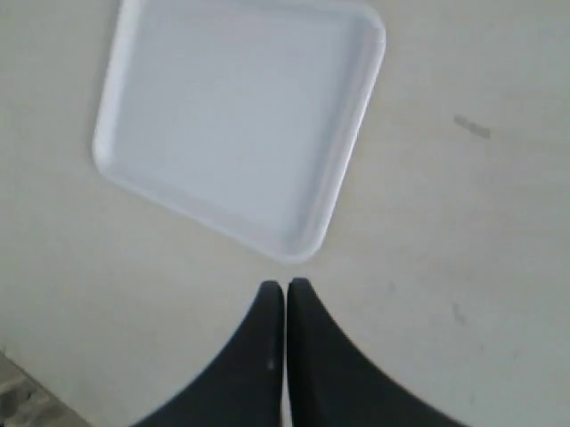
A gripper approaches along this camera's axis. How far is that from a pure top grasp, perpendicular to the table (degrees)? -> 31
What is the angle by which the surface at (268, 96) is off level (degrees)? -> 1
